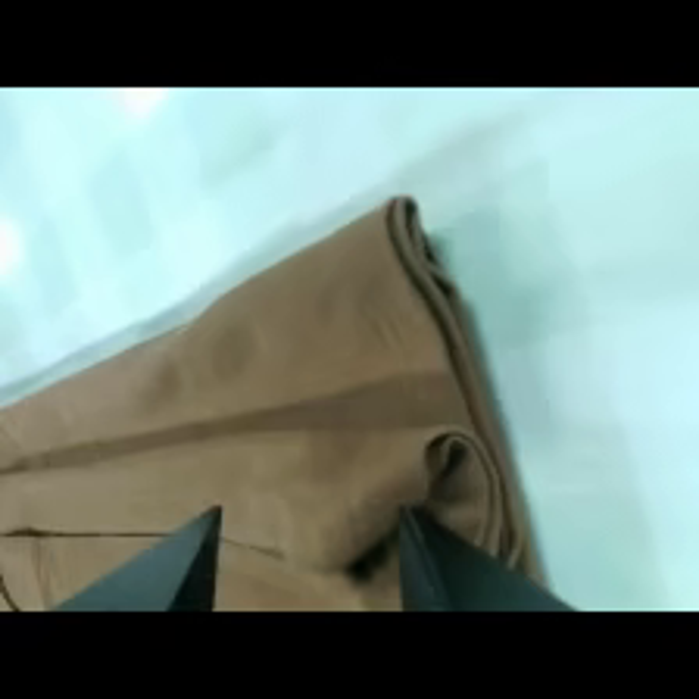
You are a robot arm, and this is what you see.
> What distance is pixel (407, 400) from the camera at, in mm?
199mm
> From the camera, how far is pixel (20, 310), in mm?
398mm
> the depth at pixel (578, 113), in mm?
155mm
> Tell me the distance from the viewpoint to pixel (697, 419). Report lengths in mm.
156mm
